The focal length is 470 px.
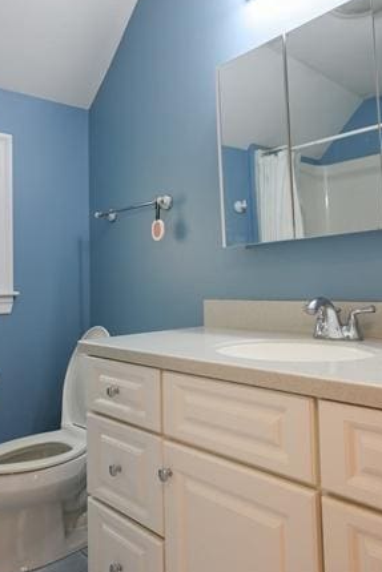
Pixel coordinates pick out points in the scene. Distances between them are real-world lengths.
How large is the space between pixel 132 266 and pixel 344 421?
162cm

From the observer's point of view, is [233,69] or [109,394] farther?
[233,69]

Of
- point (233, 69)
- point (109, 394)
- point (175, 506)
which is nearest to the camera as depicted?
point (175, 506)

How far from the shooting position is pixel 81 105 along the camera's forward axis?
2577 mm

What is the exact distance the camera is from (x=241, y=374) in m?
0.96

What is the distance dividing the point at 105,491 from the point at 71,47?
2000 millimetres

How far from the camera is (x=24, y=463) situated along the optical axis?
5.75 feet

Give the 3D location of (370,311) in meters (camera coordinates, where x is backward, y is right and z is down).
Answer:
(-1.29, 0.50, 0.07)

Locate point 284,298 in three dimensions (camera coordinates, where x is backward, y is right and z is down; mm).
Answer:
(-1583, 317, 40)

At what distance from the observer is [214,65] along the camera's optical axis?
5.96ft

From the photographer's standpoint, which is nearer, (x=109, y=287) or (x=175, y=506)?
(x=175, y=506)

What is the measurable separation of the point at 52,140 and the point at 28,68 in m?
0.36

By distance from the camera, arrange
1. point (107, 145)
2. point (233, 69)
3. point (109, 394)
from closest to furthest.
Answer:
point (109, 394), point (233, 69), point (107, 145)

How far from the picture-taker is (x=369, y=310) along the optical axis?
4.21 ft

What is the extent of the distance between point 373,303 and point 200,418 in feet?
1.99

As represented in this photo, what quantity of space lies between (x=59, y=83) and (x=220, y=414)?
2052 millimetres

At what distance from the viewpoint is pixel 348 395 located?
0.78 metres

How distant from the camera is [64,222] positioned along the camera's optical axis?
8.36 feet

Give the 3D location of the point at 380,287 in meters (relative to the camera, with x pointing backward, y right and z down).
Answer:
(-1.32, 0.54, 0.00)

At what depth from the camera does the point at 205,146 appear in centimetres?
187

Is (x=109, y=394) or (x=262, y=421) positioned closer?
(x=262, y=421)

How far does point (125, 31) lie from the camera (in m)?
2.30

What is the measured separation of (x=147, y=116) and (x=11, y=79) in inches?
28.0
